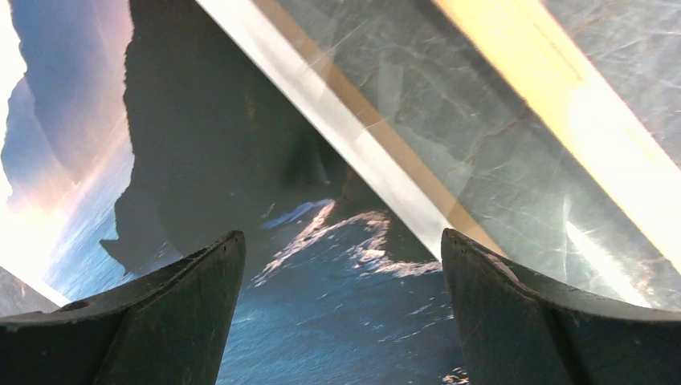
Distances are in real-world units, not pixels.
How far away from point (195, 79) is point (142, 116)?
3.9cm

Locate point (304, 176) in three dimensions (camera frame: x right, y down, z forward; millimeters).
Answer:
(-19, -8, 161)

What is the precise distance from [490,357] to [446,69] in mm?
96

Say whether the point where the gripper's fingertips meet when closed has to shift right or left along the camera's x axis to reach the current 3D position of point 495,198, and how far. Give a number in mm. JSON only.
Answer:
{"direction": "right", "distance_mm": 66}

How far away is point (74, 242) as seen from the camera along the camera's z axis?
0.234m

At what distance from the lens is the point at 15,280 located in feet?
0.953

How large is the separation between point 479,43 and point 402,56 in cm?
2.7

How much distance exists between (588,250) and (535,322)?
0.321ft

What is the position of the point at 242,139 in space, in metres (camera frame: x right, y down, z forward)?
(-0.048, -0.024, 0.160)

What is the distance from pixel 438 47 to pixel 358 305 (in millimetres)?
141

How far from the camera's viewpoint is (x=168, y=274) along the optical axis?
9.3cm

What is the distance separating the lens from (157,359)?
0.257 ft

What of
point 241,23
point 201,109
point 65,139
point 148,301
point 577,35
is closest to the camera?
point 148,301

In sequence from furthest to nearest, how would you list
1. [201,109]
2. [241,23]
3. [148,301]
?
[201,109] > [241,23] > [148,301]

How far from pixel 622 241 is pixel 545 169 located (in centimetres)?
4.8

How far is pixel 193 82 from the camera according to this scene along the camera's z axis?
150mm

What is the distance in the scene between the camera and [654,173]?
127 millimetres

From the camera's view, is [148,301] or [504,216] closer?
[148,301]

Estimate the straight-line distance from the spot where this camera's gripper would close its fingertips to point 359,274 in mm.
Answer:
45

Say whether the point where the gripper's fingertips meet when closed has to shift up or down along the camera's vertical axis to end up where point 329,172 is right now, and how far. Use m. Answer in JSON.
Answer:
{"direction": "up", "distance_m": 0.028}

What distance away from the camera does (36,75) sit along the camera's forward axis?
167 mm

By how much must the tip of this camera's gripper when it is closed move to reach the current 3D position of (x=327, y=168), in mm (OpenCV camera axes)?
(-7, -30, 7)

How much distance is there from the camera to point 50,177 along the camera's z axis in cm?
20.3

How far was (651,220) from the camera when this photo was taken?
137mm

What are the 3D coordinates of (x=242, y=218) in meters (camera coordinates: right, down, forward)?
(-0.056, 0.014, 0.185)

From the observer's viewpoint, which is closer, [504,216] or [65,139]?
[504,216]

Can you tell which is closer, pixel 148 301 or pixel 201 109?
pixel 148 301
